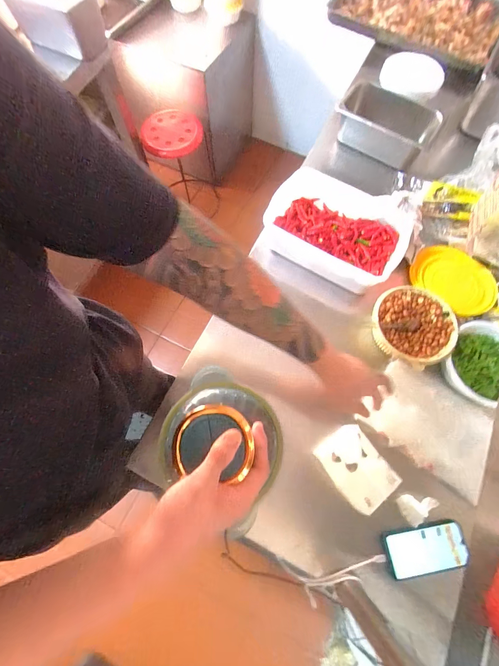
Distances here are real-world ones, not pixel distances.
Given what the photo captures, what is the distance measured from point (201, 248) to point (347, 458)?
1.390 ft

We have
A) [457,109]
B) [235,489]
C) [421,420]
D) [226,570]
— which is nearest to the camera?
[235,489]

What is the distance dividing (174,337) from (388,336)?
44.17 inches

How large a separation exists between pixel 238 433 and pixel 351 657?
128.5 cm

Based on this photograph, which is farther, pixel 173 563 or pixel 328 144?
pixel 173 563

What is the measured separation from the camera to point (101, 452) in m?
0.462

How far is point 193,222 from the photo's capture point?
291mm

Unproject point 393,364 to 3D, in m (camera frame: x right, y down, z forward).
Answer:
(0.295, 0.064, 0.599)

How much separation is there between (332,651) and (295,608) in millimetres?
171

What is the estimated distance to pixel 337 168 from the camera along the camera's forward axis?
0.827 m

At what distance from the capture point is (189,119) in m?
1.300

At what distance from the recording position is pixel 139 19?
1.056 metres

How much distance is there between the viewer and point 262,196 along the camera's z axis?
6.430 feet

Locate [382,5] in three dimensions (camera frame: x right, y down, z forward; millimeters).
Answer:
(427, -1047, 935)

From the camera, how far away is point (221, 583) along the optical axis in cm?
121.6

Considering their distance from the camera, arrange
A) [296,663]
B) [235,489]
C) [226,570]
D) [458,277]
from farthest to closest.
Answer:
1. [226,570]
2. [296,663]
3. [458,277]
4. [235,489]

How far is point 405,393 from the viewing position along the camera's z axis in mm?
574

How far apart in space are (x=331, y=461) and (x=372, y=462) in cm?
6.9

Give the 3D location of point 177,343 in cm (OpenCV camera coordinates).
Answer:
(-36.9, 5.6, 149.0)

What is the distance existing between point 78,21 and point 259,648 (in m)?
2.366

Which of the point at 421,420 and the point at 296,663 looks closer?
the point at 421,420

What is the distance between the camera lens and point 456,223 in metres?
0.709

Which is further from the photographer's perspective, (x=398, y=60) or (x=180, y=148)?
(x=180, y=148)
